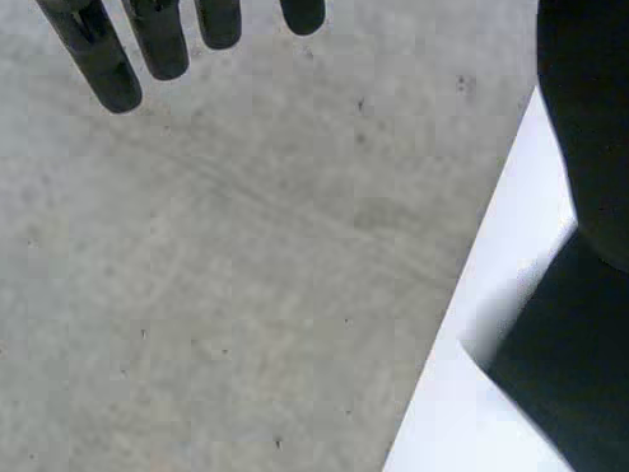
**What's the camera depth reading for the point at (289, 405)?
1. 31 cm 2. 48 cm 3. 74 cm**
2.

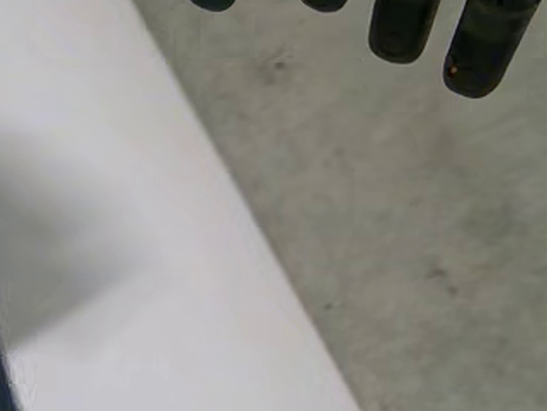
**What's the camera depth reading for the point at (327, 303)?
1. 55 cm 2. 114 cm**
1.

